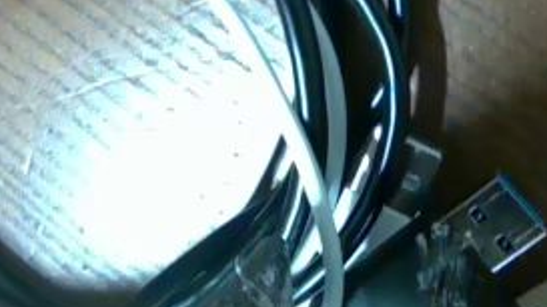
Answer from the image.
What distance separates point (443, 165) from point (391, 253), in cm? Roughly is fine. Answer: It's about 2 centimetres.
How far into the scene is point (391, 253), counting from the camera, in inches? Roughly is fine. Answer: It's 4 inches away.
